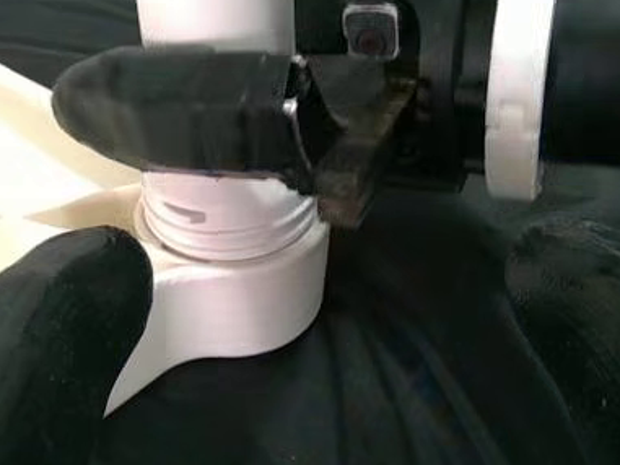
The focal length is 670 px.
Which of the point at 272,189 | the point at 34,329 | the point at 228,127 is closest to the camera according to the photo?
the point at 34,329

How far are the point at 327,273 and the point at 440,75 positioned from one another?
11.9 centimetres

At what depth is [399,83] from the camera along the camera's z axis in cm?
13.2

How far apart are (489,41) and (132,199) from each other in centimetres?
11.8

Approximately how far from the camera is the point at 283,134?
0.112 m

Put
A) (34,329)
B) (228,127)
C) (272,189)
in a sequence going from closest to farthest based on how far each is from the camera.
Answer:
(34,329) → (228,127) → (272,189)

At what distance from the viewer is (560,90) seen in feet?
0.395

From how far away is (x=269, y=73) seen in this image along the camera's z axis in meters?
0.115

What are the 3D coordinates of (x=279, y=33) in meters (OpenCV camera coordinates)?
(-0.007, -0.044, 0.146)

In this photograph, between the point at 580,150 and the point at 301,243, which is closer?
the point at 580,150

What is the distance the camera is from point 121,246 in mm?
91

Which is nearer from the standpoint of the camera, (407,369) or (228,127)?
(228,127)

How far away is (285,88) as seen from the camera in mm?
112

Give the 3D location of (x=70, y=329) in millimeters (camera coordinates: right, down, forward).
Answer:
(-26, 11, 72)

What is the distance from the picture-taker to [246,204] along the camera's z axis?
0.559ft

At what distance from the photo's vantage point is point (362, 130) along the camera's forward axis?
4.81 inches

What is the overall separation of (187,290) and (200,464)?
47 mm

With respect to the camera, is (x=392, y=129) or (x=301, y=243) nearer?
(x=392, y=129)

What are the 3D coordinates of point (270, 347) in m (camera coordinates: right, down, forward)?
(-0.012, 0.035, 0.202)

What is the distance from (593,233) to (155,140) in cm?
7.9

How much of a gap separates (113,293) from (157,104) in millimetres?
50

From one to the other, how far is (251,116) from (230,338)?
0.099 meters

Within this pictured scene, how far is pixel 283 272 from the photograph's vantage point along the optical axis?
0.187m
